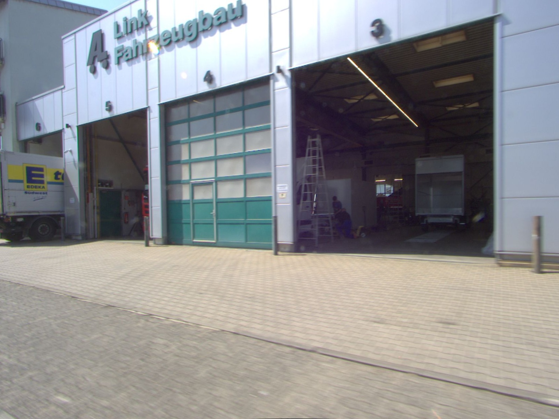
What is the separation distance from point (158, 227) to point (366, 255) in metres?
7.52

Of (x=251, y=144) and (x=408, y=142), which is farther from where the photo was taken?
(x=408, y=142)

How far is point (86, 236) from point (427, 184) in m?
17.8

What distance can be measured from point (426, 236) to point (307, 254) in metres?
7.27

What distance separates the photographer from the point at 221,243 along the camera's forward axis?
35.9 ft

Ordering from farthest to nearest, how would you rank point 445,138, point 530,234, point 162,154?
point 445,138 → point 162,154 → point 530,234

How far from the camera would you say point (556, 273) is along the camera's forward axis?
589 centimetres

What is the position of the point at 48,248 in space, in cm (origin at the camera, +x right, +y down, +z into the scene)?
(-804, 133, 1224)

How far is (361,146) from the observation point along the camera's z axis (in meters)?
29.7

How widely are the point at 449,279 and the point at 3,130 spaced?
22807 mm

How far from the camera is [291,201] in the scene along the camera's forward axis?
921 centimetres

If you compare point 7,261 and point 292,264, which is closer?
point 292,264

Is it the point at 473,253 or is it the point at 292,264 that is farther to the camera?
the point at 473,253

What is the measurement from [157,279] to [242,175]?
4.49 m

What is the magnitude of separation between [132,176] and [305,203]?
397 inches

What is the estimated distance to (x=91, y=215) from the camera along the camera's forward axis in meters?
16.2

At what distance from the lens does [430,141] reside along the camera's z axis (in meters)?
27.1

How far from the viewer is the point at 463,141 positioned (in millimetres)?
26252

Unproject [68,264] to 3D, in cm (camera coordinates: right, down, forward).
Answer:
(-531, 134, 881)

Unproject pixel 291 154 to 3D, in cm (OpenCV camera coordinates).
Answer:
(32, -141, 917)

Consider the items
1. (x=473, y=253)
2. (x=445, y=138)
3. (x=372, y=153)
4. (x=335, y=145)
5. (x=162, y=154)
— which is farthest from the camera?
(x=335, y=145)

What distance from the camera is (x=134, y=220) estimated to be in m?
18.1

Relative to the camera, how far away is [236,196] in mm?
10559
